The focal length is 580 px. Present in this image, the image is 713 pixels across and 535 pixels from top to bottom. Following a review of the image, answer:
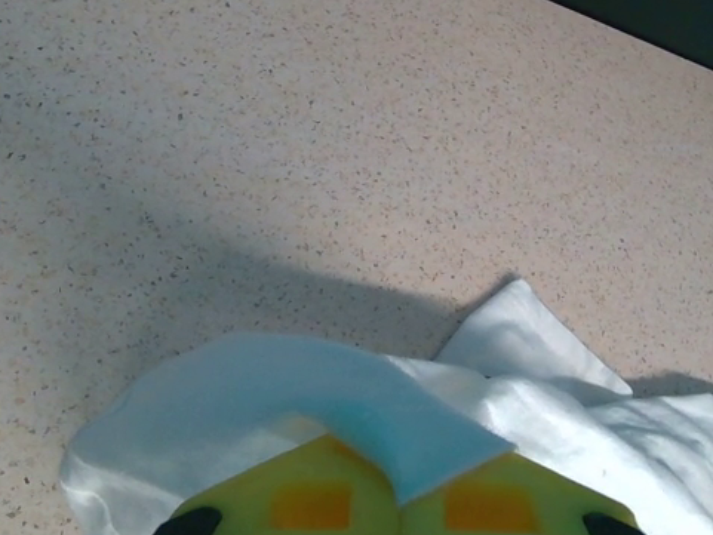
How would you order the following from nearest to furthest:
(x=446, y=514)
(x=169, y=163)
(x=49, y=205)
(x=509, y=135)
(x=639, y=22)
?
(x=446, y=514) → (x=49, y=205) → (x=169, y=163) → (x=509, y=135) → (x=639, y=22)

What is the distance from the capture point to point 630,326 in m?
0.47

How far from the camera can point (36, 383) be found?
12.39 inches

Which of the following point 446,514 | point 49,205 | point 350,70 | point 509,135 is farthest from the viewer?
point 509,135

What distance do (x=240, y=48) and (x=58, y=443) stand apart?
11.06 inches

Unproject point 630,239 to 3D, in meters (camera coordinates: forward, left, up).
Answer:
(0.501, -0.246, 0.025)

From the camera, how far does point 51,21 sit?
1.225ft

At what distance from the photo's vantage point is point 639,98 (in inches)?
22.29

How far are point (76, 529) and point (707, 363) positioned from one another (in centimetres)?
48.8

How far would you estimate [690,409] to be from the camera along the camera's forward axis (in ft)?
1.42

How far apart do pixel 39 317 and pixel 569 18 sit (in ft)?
1.77

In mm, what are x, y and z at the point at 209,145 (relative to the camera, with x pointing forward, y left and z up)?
(387, 97, 81)

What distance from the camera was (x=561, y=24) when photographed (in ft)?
1.82

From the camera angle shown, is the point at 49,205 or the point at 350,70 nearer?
the point at 49,205

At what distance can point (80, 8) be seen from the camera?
0.38 meters

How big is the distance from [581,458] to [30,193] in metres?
0.35

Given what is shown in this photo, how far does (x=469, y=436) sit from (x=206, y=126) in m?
0.35

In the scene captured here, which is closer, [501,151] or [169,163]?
[169,163]

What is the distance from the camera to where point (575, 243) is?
18.76 inches

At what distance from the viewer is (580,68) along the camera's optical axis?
0.55m

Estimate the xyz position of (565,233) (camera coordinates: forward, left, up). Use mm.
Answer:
(475, -176, 29)

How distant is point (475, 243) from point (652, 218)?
0.670 feet
